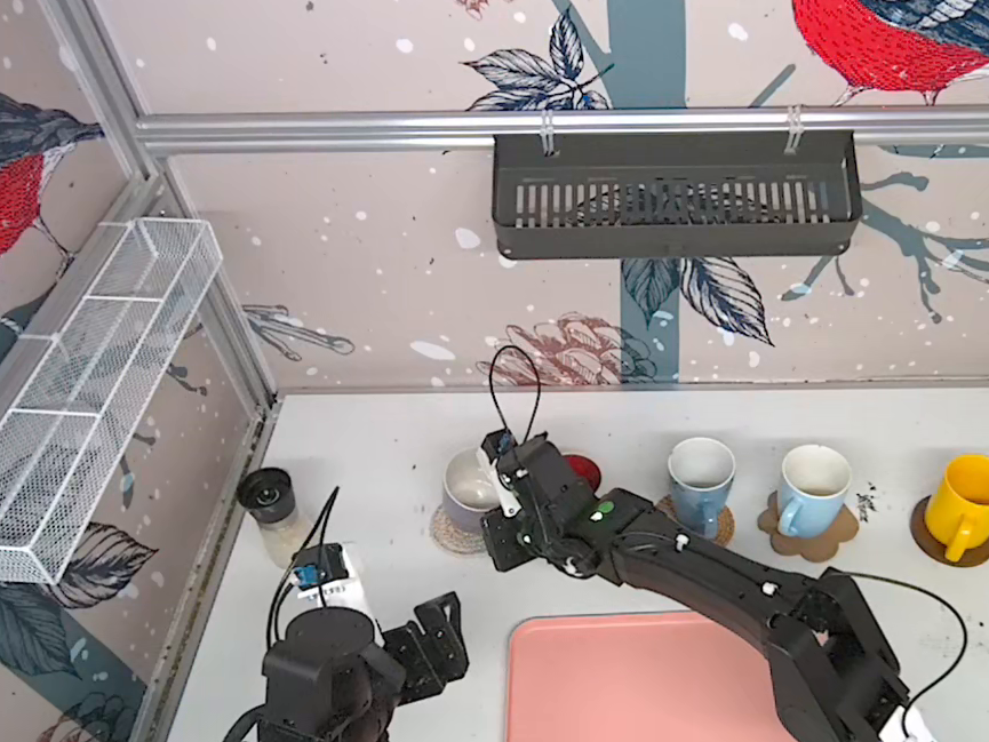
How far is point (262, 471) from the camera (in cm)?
97.6
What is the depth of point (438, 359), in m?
1.23
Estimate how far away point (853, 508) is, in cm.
109.4
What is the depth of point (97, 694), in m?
0.90
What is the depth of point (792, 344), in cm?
122.4
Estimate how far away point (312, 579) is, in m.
0.63
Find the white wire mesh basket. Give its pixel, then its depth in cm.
(5, 523), 70.3 cm
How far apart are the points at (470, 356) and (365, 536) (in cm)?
31.8
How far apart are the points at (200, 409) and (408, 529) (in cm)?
34.2
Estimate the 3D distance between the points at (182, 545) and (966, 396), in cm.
111.5
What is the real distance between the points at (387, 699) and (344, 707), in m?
0.08
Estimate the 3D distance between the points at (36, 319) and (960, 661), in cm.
88.2
